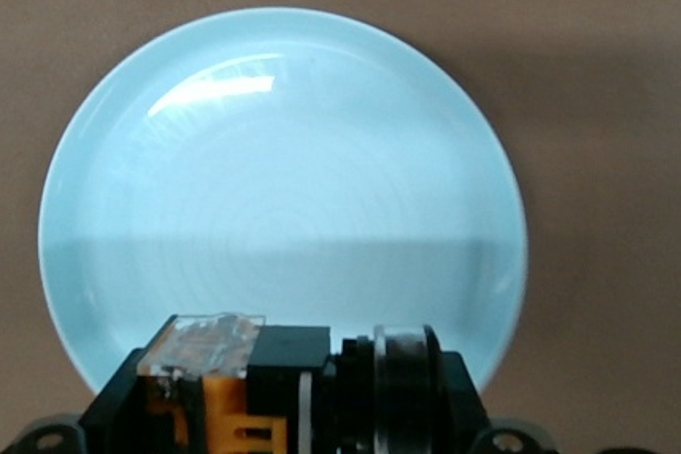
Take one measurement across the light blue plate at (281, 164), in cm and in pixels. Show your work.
Real size ≈ 18.0 cm
Edges: (41, 200), (517, 196)
Size in pixels = sqrt((517 - 41)^2 + (200 - 196)^2) = 476 px
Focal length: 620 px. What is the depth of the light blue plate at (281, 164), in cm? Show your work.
Depth = focal length * real size / size in pixels = 620 * 18.0 / 476 = 23.4 cm
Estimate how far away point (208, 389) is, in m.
0.125
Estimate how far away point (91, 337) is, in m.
0.245
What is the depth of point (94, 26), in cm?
24.2
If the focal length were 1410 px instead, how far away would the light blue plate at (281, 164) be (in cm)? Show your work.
Depth = focal length * real size / size in pixels = 1410 * 18.0 / 476 = 53.3 cm
